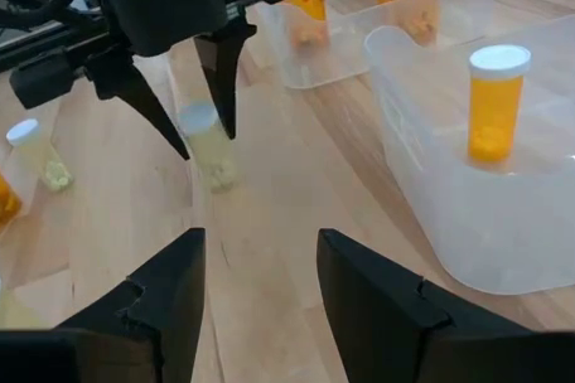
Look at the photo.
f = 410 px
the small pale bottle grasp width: 1 inch
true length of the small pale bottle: 3 inches
